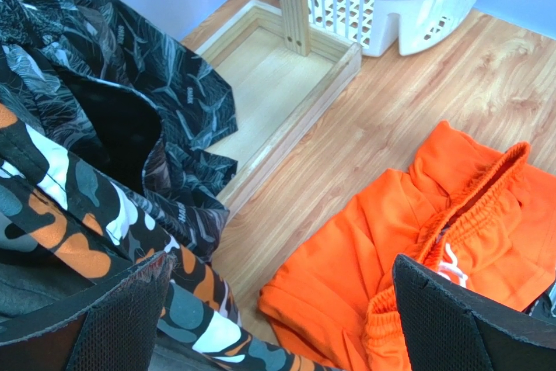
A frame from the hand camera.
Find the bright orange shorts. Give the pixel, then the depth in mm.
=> (430, 228), 482 mm
